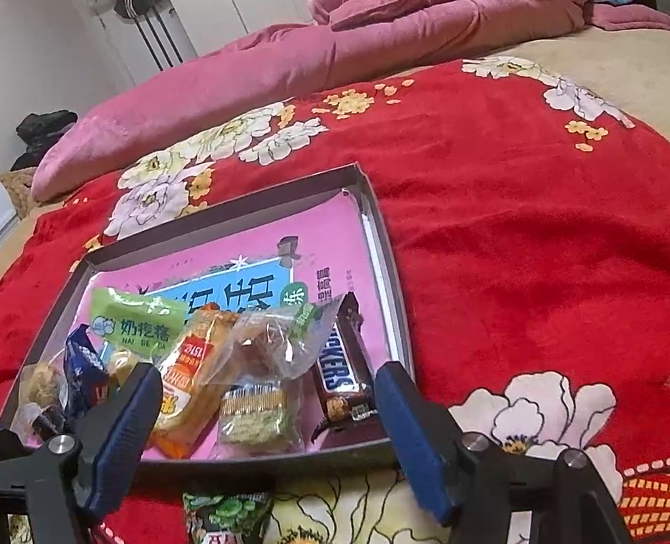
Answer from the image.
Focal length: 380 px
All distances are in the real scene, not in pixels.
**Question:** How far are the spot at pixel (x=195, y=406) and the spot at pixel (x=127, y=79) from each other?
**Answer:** 358.3 cm

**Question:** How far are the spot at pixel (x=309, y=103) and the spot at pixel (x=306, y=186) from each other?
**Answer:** 25.7 cm

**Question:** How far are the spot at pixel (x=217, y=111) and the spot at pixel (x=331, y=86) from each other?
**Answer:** 20.5 cm

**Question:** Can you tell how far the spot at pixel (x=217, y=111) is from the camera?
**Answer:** 58.7 cm

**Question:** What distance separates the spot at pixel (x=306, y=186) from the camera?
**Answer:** 31.1 cm

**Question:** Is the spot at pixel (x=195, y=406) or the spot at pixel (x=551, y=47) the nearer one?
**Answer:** the spot at pixel (x=195, y=406)

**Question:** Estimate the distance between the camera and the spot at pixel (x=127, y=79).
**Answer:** 269.6 cm

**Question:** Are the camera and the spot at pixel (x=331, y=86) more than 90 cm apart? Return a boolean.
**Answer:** false

